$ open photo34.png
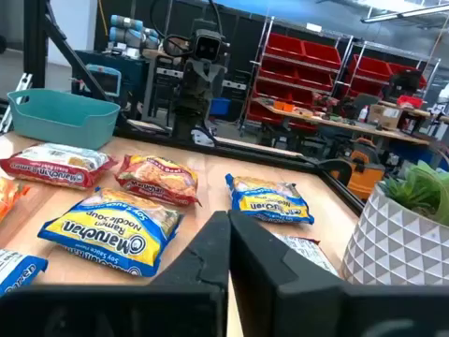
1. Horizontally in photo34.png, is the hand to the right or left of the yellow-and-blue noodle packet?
right
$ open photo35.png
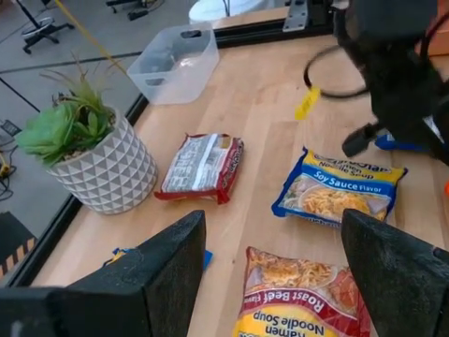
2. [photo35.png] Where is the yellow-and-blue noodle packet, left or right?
right
